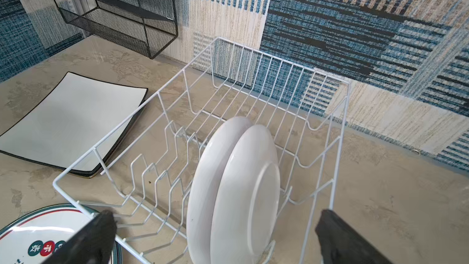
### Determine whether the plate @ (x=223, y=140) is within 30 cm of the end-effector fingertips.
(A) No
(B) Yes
(B)

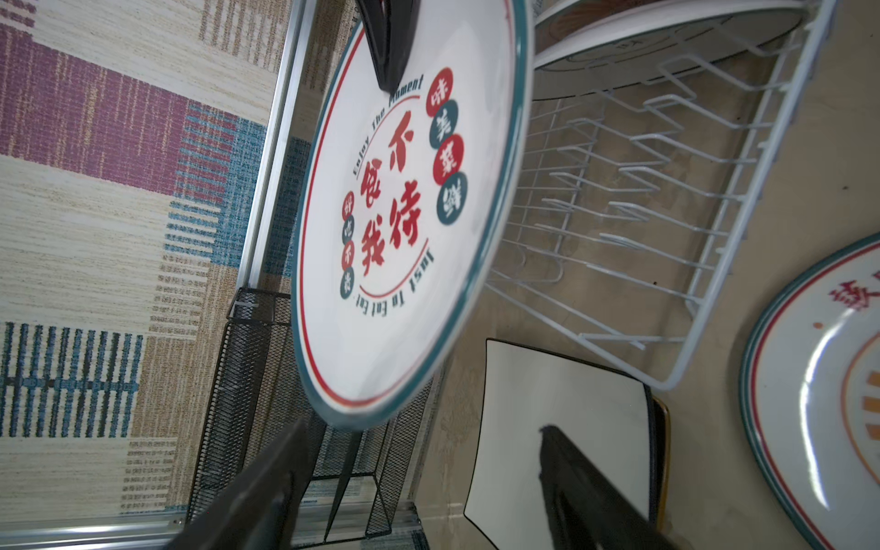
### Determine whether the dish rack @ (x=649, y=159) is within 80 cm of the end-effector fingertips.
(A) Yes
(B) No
(A)

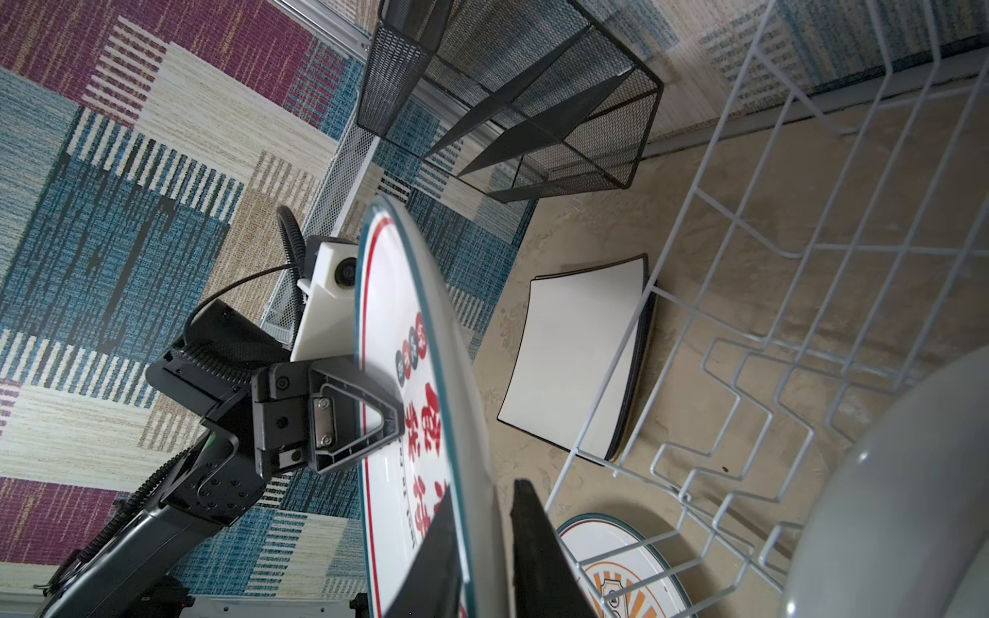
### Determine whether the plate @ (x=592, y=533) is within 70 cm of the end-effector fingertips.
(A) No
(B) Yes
(B)

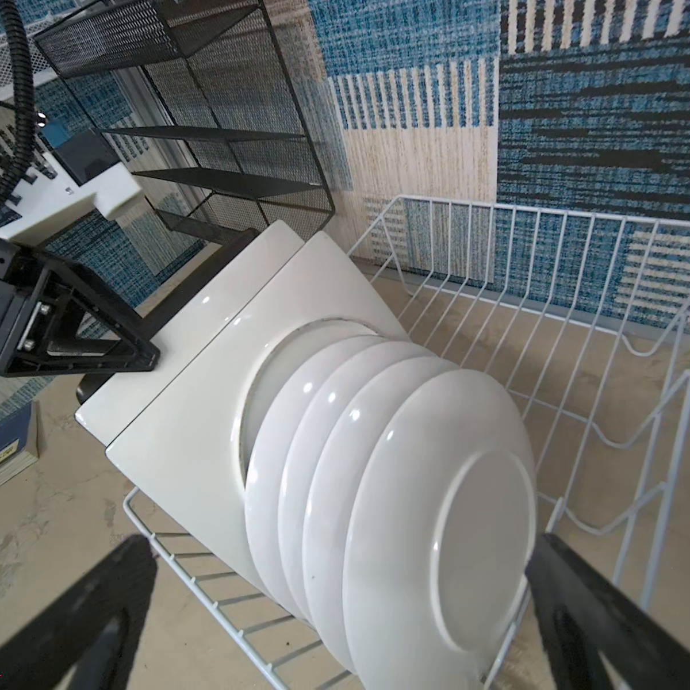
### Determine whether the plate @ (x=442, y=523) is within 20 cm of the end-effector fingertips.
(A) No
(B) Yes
(B)

